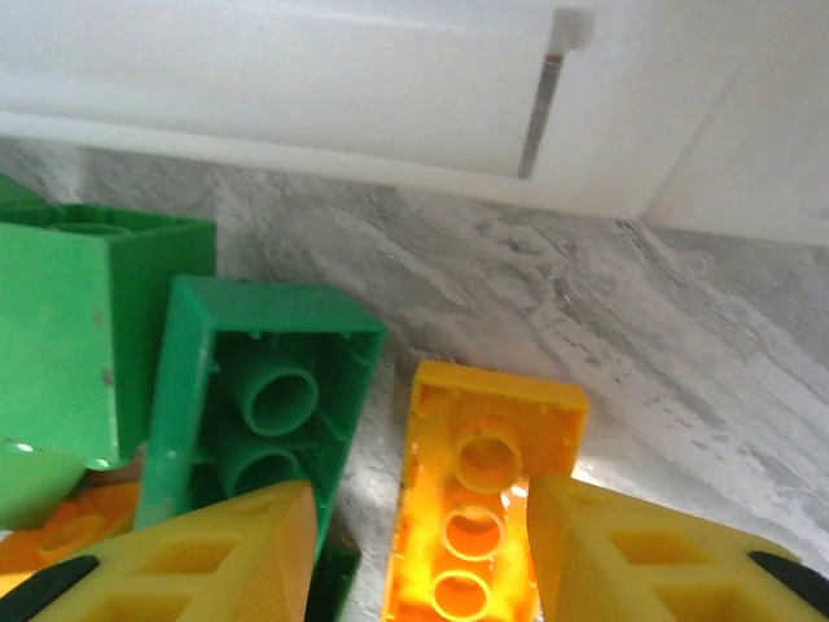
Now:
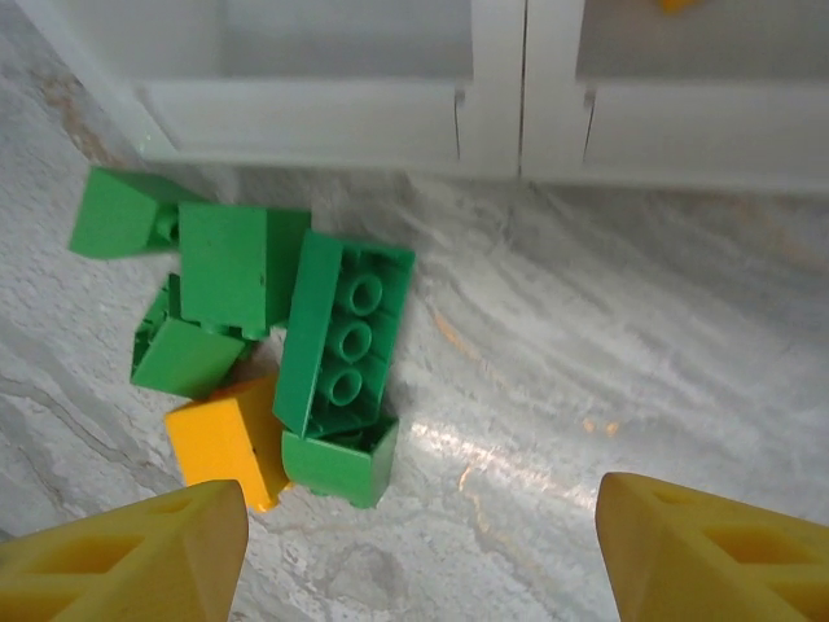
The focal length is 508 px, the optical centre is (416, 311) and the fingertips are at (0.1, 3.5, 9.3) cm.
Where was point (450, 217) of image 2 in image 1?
[462, 249]
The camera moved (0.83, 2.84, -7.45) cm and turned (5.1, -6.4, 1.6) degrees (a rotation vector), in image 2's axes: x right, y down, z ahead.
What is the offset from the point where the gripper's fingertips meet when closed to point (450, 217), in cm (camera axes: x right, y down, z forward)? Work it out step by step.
In image 1: (462, 249)
Lens distortion: small
Without the rotation = (462, 249) rotated by (-5.1, 6.4, -1.6) degrees = (518, 292)
Parallax in y = 292 - 217 = 75 px
Pixels from centre = 292 - 311 = -19 px
Depth = (focal length * move down - pixels from centre * move ahead) / parallax = (508 * 2.84 - (-19) * (-7.45)) / 75 = (1442.72 - 141.55) / 75 = 1301.17 / 75 = 17.3 cm
Right of the camera = (x - centre x) * depth / focal length = (450 - 416) * 17.3 / 508 = 1.2 cm
Down from the camera = (y - centre y) * depth / focal length = (217 - 311) * 17.3 / 508 = -3.2 cm
From the fingertips = (right, down, depth) - fingertips = (1.2, -3.2, 17.3) - (0.1, 3.5, 9.3) = (1.1, -6.7, 8.0) cm
If I closed now, would that point be between the fingertips? no
